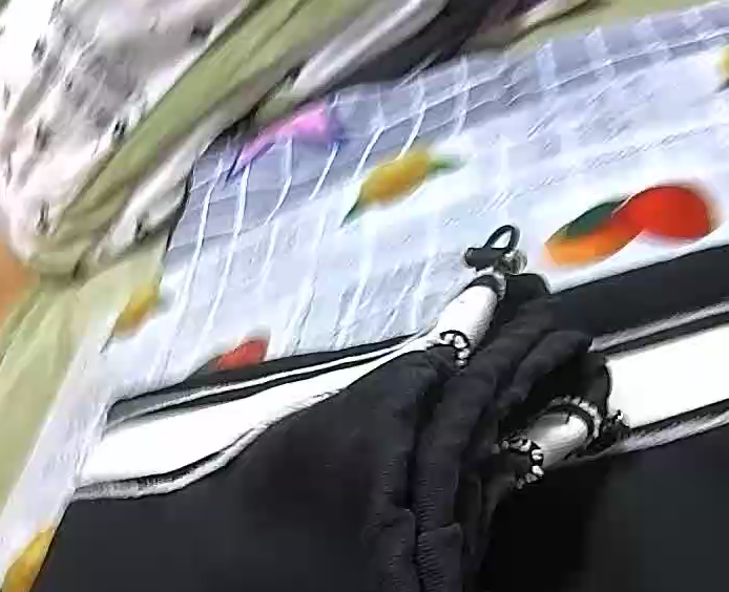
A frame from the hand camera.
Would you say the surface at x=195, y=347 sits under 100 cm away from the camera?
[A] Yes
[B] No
A
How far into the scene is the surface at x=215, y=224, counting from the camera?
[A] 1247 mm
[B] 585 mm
B
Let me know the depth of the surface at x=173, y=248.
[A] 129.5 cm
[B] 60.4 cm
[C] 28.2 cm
B
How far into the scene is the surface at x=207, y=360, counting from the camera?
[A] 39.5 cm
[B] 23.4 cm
A
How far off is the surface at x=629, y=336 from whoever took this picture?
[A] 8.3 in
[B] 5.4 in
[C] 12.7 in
A
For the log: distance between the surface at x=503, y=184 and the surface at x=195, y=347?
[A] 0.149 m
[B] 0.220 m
B
